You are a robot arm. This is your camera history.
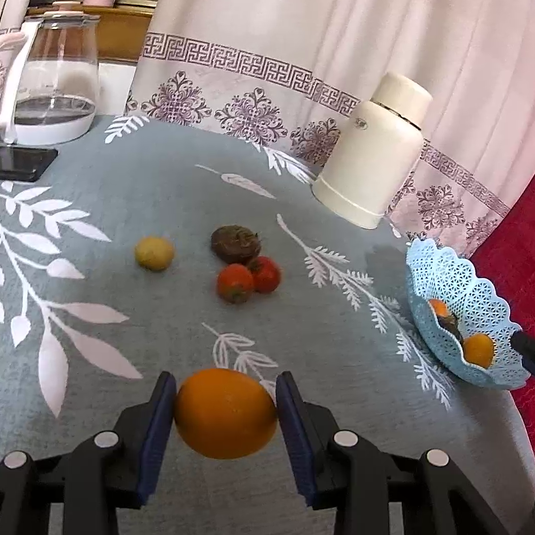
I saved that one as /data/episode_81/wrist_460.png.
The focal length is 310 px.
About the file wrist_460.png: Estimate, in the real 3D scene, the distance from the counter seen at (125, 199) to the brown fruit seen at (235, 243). About 12.0 centimeters.
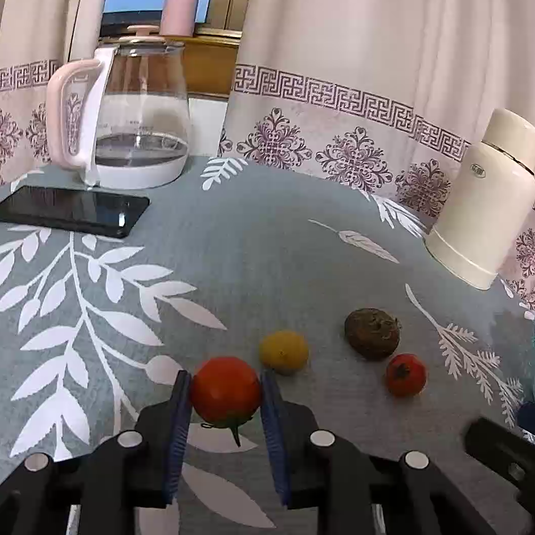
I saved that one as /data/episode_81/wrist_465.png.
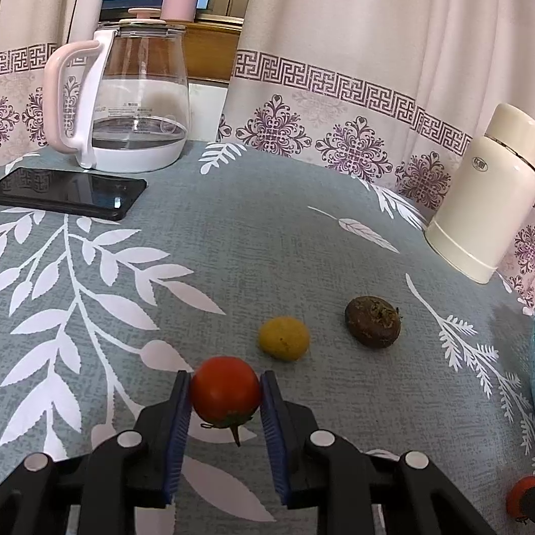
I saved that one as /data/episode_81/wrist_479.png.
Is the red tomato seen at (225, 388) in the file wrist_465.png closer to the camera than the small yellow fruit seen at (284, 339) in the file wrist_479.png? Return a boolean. True
